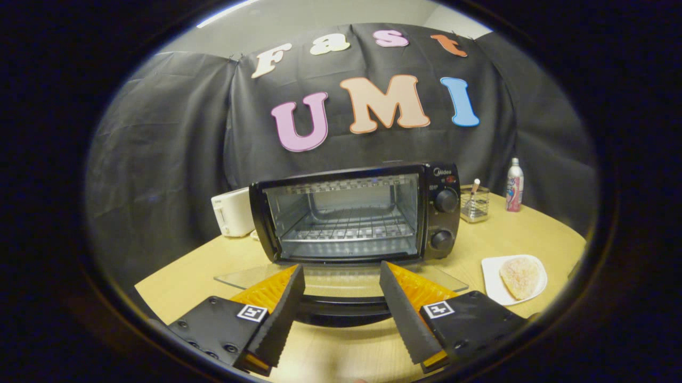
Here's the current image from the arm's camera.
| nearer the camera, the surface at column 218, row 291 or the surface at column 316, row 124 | The surface at column 218, row 291 |
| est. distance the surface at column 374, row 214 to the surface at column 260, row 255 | 12.1 inches |
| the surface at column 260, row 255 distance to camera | 14.5 inches |
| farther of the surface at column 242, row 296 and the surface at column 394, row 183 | The surface at column 394, row 183 |
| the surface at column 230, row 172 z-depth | 32.9 inches |
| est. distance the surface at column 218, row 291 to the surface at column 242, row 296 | 10.4 inches |
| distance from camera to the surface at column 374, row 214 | 17.0 inches |
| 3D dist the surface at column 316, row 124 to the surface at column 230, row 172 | 23.0 inches |
